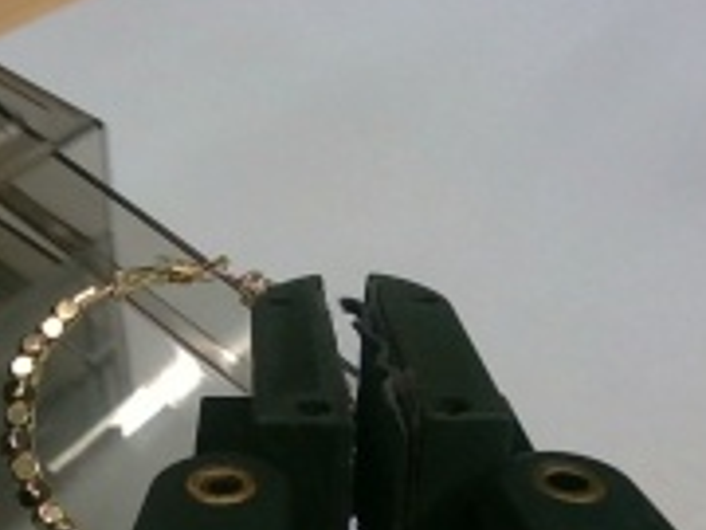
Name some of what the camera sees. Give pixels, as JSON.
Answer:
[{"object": "gold beaded hoop", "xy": [41, 429]}]

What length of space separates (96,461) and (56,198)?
9.0 cm

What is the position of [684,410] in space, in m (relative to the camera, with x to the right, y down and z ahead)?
(0.100, 0.045, 0.269)

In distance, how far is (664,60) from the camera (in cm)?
40.6

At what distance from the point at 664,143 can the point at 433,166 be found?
10.0 centimetres

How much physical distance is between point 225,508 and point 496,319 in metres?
0.22

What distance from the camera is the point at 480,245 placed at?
307 mm

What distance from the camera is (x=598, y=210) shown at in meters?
0.33

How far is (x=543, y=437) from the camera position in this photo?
0.833 ft

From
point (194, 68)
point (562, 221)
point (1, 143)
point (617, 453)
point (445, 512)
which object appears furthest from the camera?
point (194, 68)

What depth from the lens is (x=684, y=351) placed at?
0.937ft

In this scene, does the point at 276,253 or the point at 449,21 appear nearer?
the point at 276,253

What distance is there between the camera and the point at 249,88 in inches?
13.95

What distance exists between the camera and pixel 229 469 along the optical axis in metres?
0.07

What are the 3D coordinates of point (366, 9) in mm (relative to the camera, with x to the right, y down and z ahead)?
(5, -118, 408)

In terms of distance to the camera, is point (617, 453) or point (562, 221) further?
point (562, 221)

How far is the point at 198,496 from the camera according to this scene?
69 mm

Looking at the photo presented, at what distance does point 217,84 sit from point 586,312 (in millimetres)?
172
